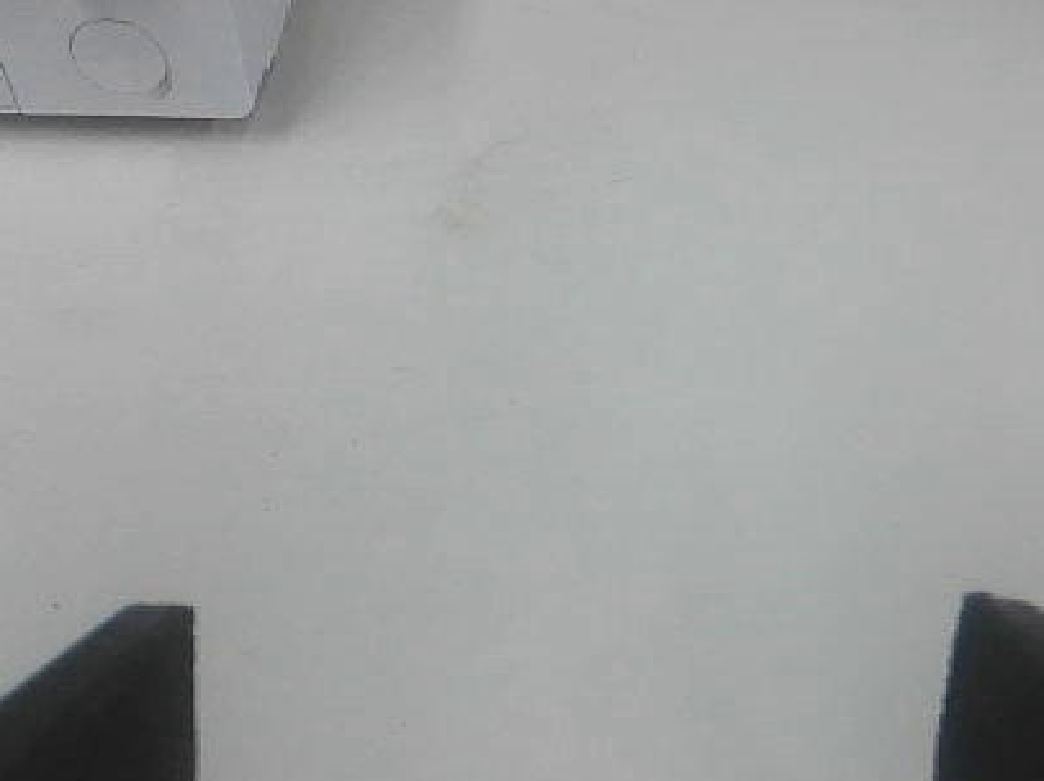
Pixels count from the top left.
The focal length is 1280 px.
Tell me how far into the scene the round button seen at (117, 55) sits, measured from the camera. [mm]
about 489 millimetres
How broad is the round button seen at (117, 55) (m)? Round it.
about 0.04 metres
